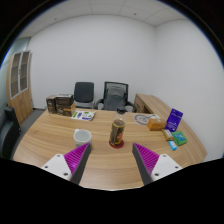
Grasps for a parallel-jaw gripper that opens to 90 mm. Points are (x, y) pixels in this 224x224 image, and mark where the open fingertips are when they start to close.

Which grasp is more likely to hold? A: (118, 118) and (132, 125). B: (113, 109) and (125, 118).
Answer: B

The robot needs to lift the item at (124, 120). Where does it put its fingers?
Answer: [[113, 110], [127, 116]]

